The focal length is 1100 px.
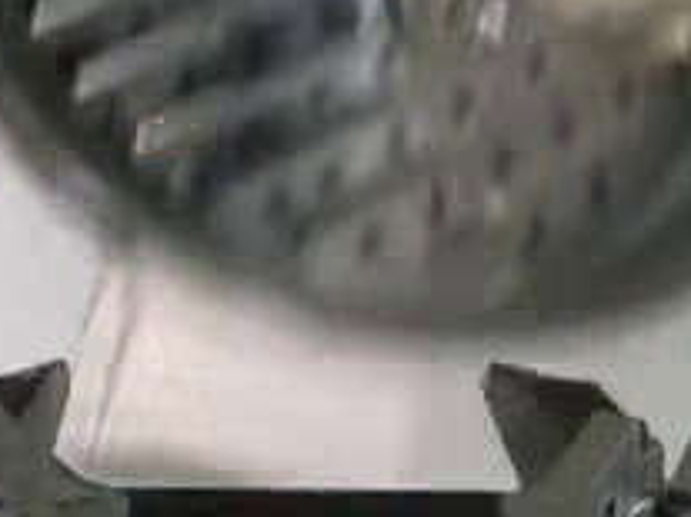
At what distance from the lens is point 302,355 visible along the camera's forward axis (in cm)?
28.0

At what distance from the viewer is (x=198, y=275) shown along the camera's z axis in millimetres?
259

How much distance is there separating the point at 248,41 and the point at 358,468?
0.132 m

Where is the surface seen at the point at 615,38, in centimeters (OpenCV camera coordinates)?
(8.8, -7.3, 36.5)

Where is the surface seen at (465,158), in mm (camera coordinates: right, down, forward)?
(37, -33, 354)

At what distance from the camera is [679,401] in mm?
530

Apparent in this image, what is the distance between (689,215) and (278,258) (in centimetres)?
12.3

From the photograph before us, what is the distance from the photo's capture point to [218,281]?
26.0 cm

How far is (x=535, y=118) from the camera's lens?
36.0 centimetres

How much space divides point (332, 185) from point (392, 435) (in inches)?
3.40

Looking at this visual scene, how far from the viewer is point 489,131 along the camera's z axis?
14.00 inches

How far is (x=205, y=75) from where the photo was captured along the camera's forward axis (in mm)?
331

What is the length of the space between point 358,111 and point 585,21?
0.080 m

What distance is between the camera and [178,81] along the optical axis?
1.078 feet

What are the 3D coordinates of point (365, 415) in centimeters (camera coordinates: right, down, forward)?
(0.4, 3.9, 28.8)

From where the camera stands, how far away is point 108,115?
322 mm
